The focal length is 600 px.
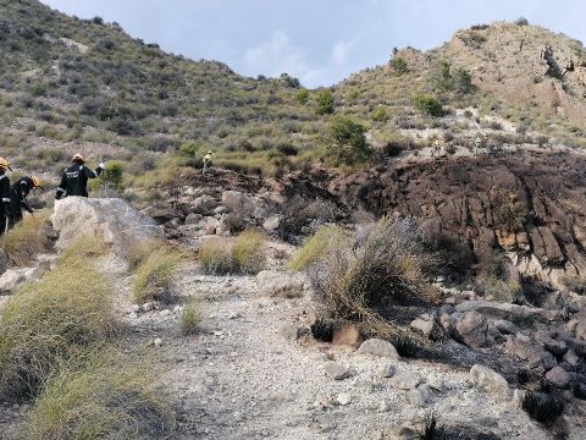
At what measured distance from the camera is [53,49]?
35921 millimetres

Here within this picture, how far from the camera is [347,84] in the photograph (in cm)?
4244

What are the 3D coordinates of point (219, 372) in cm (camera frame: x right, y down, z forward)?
(-70, 145, 575)

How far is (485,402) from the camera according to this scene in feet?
19.2

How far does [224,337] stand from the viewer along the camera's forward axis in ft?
21.8

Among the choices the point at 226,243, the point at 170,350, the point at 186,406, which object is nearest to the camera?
the point at 186,406

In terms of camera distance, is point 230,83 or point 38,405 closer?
point 38,405

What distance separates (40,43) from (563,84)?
102 feet

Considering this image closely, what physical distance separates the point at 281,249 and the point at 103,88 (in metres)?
24.4

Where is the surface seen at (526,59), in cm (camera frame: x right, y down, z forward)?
(1451, -997, 3660)

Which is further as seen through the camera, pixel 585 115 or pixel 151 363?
pixel 585 115

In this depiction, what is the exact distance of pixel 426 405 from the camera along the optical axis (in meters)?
5.51

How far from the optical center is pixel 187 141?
25937 mm

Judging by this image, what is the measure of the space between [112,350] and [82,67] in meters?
32.2

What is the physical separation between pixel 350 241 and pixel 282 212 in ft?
22.9

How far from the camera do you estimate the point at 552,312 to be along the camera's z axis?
31.8ft

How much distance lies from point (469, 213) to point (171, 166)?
370 inches

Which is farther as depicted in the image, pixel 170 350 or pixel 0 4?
pixel 0 4

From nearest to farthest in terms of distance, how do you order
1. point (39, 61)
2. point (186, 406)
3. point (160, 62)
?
1. point (186, 406)
2. point (39, 61)
3. point (160, 62)

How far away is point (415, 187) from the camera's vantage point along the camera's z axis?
778 inches

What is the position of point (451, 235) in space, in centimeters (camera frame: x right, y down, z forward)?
(453, 44, 1698)

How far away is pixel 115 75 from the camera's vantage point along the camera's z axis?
3497cm

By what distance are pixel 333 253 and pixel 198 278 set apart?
8.44 ft
